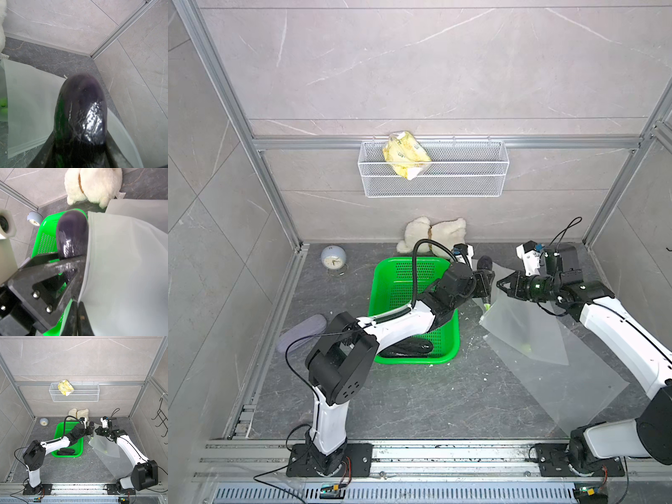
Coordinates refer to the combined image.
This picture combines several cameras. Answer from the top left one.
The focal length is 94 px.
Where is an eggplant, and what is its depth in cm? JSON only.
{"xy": [81, 116], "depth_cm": 6.6}
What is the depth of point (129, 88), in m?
0.552
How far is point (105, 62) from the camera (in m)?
0.649
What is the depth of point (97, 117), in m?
0.069
